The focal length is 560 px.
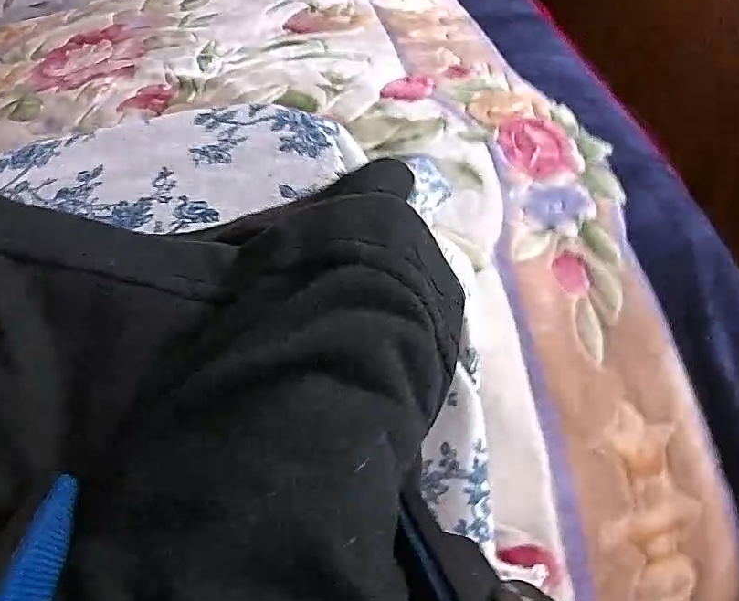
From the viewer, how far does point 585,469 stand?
1.290 feet

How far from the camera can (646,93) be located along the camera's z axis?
4.377ft

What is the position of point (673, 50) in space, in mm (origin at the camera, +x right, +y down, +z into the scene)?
(782, -601, 1169)

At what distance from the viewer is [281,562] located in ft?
0.306

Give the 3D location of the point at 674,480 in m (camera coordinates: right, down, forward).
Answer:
(0.252, 0.132, 0.396)

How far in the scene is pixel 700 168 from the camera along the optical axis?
120.7 cm

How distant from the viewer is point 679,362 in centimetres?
47.5

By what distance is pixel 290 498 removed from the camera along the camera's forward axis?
100 millimetres

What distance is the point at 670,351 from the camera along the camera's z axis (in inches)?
18.98

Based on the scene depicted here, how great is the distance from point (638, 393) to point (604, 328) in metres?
0.069

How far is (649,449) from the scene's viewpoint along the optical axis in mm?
414

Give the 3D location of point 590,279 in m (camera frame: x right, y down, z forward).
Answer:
(0.218, -0.023, 0.533)

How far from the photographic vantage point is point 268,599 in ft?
0.294
